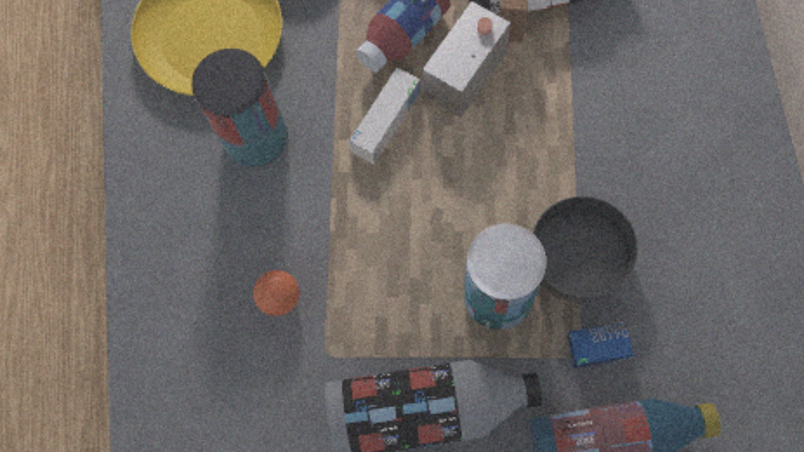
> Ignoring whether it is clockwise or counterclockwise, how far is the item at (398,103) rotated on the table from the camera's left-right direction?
Approximately 60 deg
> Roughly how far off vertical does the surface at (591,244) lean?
Approximately 90 deg
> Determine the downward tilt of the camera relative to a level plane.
Approximately 70 deg
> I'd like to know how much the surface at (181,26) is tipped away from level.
Approximately 0 deg
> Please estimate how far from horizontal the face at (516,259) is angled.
Approximately 0 deg
